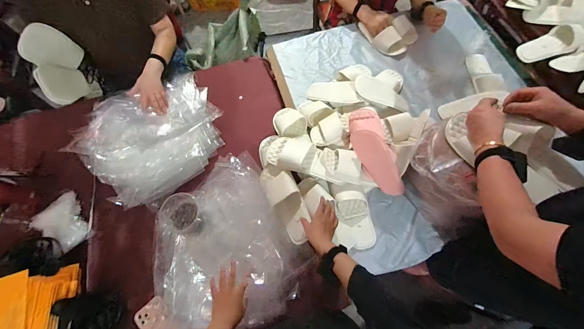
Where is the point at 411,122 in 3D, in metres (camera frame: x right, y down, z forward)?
(0.377, -0.132, 0.781)

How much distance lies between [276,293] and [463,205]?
0.512 metres

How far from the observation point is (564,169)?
0.570 metres

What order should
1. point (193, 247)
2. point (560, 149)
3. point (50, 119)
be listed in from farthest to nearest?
1. point (50, 119)
2. point (193, 247)
3. point (560, 149)

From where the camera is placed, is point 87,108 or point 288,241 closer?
point 288,241

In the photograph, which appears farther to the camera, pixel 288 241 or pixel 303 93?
pixel 303 93

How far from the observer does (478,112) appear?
1.823 ft

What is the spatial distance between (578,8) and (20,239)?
6.110ft

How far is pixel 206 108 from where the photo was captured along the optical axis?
2.990ft

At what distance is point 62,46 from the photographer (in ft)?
2.487

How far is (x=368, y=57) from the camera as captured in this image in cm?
97.5

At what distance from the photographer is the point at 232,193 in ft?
2.467

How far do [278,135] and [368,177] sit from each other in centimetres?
33.3

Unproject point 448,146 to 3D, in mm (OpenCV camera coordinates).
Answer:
(384, -44, 607)

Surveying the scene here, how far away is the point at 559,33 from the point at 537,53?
0.070 meters

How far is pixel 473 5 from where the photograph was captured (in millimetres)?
1065

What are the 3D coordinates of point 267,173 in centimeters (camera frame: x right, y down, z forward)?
(-7.8, 3.1, 79.9)

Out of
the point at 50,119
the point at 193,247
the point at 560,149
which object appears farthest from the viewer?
the point at 50,119

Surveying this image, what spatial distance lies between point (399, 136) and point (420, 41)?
498mm

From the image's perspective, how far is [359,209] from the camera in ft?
2.528

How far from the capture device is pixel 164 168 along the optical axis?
0.790 metres

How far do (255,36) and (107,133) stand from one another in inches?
34.09

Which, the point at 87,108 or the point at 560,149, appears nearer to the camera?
the point at 560,149
